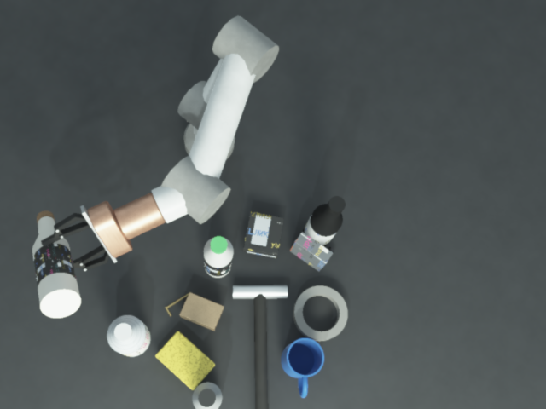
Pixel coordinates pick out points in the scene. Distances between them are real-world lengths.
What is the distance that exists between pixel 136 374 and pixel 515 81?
3.599ft

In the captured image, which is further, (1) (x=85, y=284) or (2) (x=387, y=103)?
(2) (x=387, y=103)

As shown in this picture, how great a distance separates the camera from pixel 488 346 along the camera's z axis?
1235 mm

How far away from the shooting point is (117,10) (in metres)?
1.388

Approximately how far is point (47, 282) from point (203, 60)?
2.182ft

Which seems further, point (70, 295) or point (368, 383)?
point (368, 383)

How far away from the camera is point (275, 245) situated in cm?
122.4

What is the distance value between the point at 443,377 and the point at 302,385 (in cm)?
29.5

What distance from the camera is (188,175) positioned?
1012 mm

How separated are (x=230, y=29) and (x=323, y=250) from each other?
17.91 inches

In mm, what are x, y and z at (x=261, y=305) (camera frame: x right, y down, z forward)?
(-23, 202, 1189)

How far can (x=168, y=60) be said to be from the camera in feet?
4.468

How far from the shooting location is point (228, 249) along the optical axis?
3.587 feet

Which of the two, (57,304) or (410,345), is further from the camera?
(410,345)

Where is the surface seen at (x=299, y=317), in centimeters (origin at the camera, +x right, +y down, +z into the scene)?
(5.4, 22.7, 119.1)

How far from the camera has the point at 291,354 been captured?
1187mm

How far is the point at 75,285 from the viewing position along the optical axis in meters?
0.942
